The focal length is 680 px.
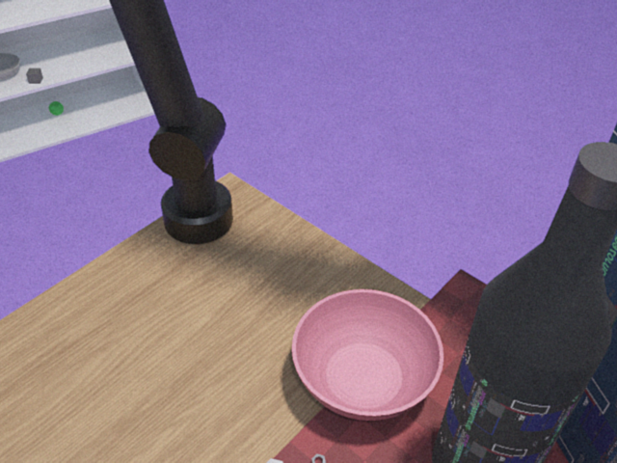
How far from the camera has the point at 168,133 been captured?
1.946 ft

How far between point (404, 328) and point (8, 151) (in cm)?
169.8

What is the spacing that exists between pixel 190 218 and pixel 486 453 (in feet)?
1.17

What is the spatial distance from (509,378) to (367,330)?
0.22m

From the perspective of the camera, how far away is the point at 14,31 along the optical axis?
1.96m

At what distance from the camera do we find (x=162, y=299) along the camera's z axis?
24.94 inches

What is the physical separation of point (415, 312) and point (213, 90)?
178.9 cm

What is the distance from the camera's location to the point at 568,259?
1.108ft

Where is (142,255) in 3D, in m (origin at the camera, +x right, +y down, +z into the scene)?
(-0.163, 0.023, 0.672)

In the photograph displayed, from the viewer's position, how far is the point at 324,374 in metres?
0.57

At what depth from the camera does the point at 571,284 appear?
34.5 cm

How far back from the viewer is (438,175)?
76.99 inches

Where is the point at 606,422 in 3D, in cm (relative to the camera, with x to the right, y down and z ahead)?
(20.7, 13.3, 46.4)

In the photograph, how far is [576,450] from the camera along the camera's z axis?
1.668 feet

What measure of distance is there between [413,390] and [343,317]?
0.09 metres

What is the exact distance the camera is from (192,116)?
0.60 meters

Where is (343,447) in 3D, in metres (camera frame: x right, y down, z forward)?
(0.028, 0.169, 0.531)
